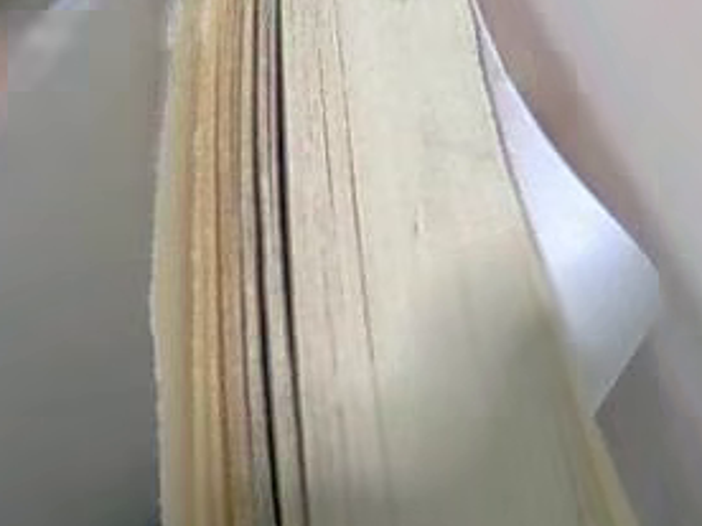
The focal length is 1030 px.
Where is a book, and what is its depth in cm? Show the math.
Position in the image: (382, 377)
Edge pixels: (157, 373), (544, 263)
Size in pixels = sqrt((544 - 157)^2 + (373 - 263)^2) = 402 px
Physical size: about 2.7 cm
Depth = focal length * physical size / size in pixels = 1030 * 2.7 / 402 = 6.9 cm
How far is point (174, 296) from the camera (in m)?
0.07
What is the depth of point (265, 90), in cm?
7.5
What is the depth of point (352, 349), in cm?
6.5
